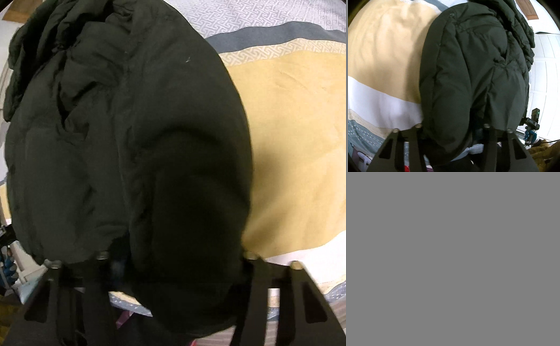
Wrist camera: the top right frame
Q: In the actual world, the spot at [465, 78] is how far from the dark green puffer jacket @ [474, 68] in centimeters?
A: 2.7
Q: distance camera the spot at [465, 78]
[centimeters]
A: 9.6
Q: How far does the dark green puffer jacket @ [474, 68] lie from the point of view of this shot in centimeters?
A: 11.2
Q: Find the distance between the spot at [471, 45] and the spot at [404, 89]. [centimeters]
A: 12.6
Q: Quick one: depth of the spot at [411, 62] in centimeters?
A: 10.9
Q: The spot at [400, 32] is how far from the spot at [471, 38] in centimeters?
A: 12.2
